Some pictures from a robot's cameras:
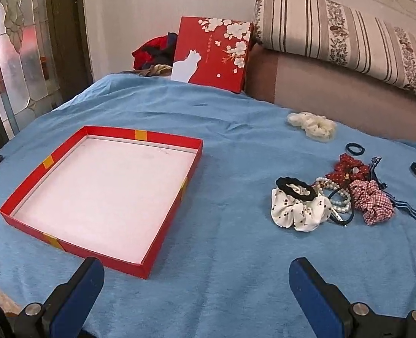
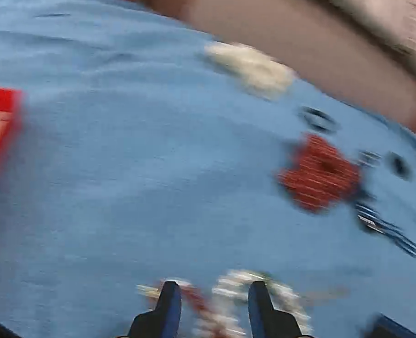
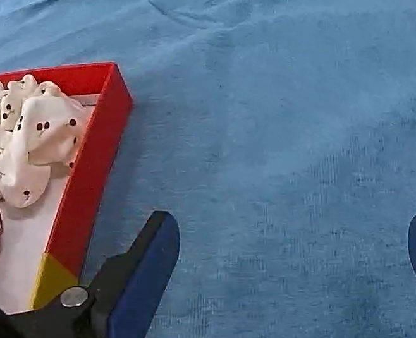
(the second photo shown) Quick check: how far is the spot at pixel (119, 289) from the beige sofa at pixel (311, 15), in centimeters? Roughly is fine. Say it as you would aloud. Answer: Fifty-seven centimetres.
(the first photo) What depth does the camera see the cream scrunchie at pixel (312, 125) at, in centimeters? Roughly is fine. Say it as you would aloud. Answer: Fifty-one centimetres.
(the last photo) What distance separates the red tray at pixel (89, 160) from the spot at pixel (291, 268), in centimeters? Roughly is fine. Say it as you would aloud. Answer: Ten centimetres.
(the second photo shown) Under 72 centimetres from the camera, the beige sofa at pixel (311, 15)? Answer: Yes.
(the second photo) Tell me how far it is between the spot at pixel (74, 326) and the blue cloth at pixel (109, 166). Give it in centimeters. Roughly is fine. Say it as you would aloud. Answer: Eleven centimetres.
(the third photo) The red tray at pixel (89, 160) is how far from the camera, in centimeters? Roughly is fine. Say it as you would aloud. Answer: Eighteen centimetres.
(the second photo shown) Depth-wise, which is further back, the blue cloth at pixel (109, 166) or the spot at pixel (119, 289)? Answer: The blue cloth at pixel (109, 166).
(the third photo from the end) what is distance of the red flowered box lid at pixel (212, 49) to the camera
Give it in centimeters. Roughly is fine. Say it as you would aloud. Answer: Sixty-six centimetres.
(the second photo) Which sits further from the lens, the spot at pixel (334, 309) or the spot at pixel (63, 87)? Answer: The spot at pixel (63, 87).
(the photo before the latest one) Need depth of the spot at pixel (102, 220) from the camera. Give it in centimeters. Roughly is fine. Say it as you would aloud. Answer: Sixteen centimetres.
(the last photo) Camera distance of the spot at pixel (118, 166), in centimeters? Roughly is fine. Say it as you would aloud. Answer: Twenty centimetres.
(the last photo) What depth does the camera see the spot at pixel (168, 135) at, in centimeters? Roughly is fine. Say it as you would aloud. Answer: Twenty centimetres.
